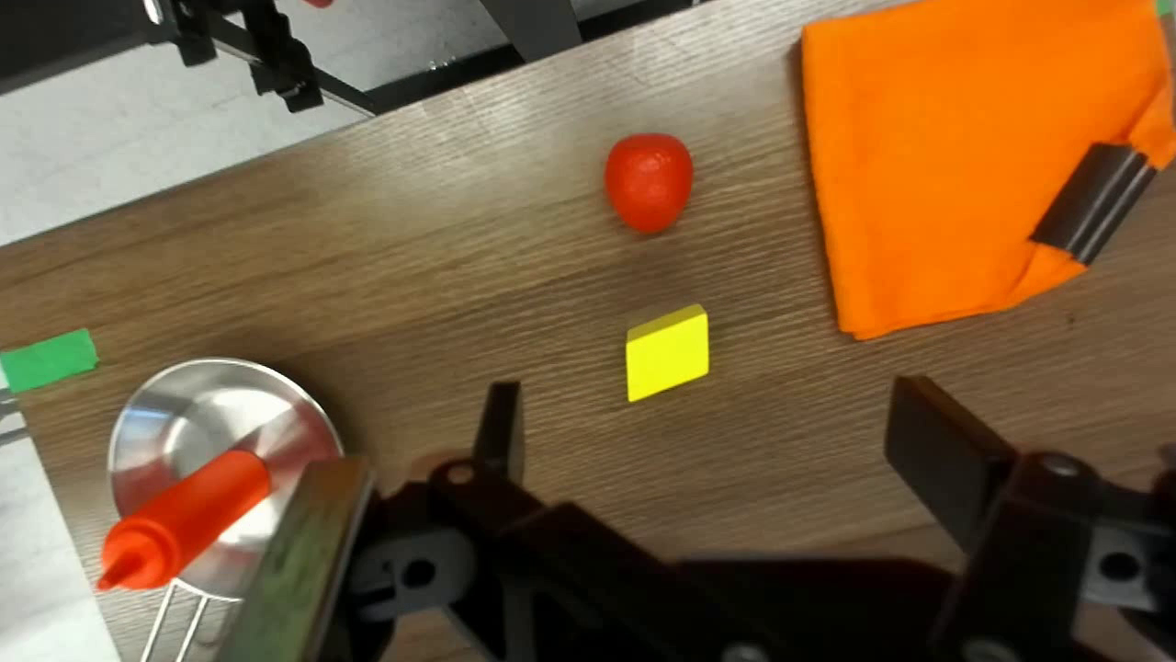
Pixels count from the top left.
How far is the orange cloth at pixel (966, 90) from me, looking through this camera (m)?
The depth of the orange cloth at pixel (966, 90) is 0.312 m.

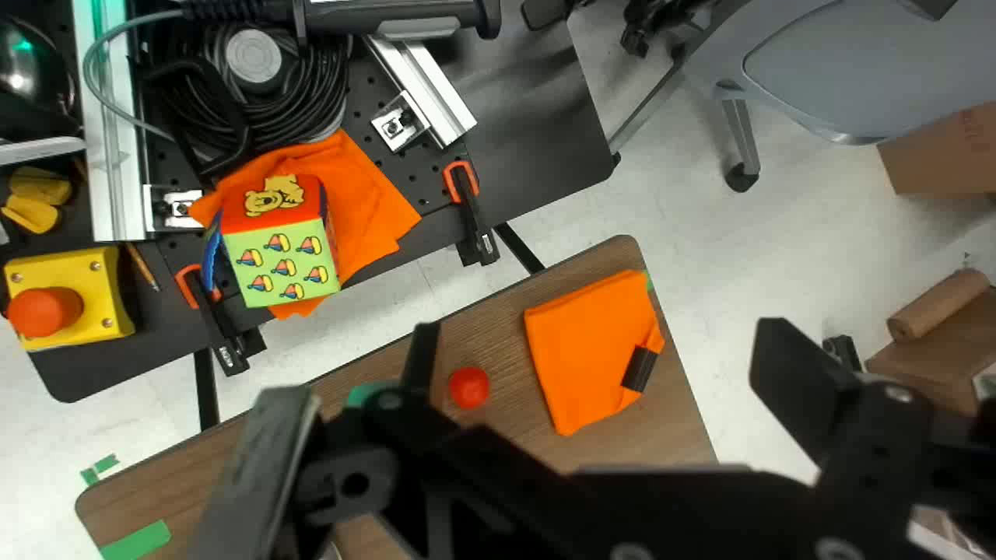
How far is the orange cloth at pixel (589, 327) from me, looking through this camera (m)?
The depth of the orange cloth at pixel (589, 327) is 0.640 m.

